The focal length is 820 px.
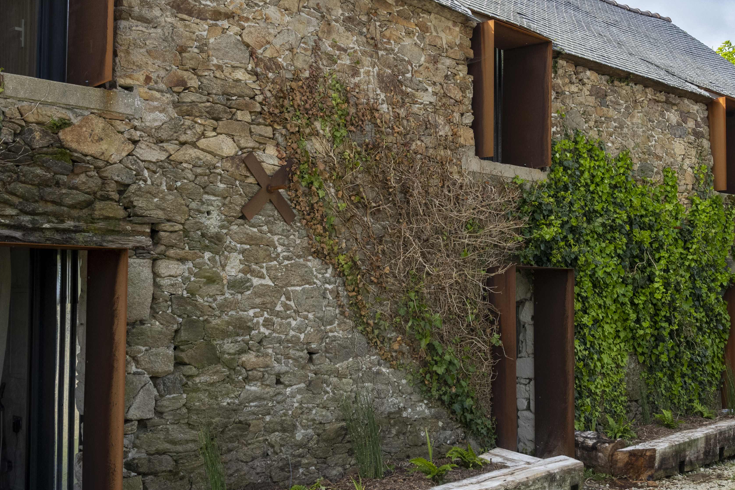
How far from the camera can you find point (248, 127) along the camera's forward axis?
606 centimetres

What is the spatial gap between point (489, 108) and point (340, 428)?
3265 mm

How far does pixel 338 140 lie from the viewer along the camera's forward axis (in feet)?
21.4

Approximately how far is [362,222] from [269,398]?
1.57 m

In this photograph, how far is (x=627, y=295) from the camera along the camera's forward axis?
8.81 m

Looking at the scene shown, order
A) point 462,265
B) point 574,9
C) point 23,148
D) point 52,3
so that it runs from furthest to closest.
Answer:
point 574,9
point 462,265
point 52,3
point 23,148

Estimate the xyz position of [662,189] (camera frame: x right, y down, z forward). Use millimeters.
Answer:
(3500, -665, 9367)

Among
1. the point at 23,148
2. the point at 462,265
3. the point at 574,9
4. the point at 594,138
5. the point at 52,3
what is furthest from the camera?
the point at 574,9

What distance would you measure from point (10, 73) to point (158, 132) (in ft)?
3.14

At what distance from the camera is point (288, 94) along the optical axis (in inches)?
246

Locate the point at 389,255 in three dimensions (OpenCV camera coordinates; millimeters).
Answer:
(193, 87, 6793)

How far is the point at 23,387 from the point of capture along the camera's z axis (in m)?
6.20

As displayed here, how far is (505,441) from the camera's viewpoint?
756 centimetres

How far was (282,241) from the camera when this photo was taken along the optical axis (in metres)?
6.16

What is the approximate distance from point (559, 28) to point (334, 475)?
5558 millimetres

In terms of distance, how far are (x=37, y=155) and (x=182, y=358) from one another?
61.6 inches

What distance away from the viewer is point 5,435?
20.5 feet

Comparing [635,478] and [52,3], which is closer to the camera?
[52,3]

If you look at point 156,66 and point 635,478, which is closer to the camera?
point 156,66

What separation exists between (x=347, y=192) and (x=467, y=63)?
2.03 metres

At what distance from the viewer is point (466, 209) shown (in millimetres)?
7276

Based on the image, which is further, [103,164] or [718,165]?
[718,165]

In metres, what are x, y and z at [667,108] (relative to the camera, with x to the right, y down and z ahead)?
(3.68, -1.68, 9.63)
